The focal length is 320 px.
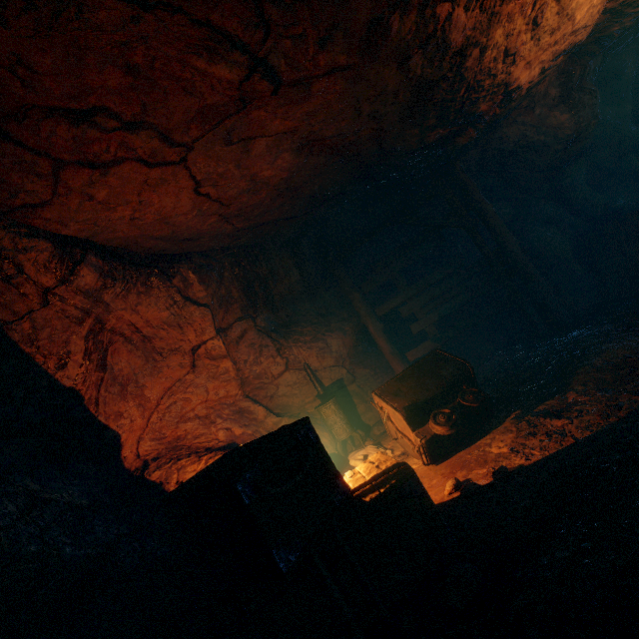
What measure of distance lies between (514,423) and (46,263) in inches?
245

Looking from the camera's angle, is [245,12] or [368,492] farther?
[368,492]

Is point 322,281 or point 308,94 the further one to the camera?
point 322,281

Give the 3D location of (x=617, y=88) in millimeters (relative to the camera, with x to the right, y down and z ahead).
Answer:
(7834, -6076, 8398)

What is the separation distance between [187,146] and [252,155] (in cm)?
89

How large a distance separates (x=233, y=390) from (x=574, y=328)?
735cm

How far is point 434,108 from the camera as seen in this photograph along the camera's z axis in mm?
4508

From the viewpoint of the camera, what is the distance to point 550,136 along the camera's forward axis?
7254 millimetres

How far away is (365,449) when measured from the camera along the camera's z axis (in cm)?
581

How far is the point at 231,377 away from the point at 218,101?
5.34m

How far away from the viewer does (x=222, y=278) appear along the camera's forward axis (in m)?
6.82

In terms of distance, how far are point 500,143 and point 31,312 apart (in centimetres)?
951

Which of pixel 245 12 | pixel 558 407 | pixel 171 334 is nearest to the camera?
pixel 245 12

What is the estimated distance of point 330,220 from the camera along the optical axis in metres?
8.10

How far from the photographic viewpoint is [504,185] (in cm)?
827

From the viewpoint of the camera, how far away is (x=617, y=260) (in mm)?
6770

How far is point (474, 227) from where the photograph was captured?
23.0ft

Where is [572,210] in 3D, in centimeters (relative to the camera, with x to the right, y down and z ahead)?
(665, -287, 839)

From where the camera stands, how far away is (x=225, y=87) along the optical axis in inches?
113

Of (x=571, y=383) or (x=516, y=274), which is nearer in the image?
(x=571, y=383)

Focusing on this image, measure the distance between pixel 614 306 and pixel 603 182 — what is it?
4.80 metres

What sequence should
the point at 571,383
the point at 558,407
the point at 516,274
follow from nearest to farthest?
the point at 558,407 < the point at 571,383 < the point at 516,274

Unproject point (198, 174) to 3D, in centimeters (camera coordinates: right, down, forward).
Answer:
(-159, -190, 419)
